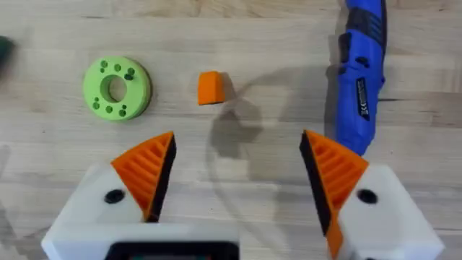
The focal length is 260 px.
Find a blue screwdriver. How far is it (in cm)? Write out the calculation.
Position in the image: (362, 72)
Edge pixels: (337, 75), (384, 78)
Span in the image = √((384 − 337)² + (78 − 75)²) = 47 px
Physical span ≈ 5.4 cm
Depth = focal length × physical span / span in the image = 260 × 5.4 / 47 = 29.9 cm
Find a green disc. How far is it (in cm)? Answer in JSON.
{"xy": [116, 88], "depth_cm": 37.6}
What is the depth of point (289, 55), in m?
0.35
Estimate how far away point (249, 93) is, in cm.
36.3
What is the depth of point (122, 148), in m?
0.39
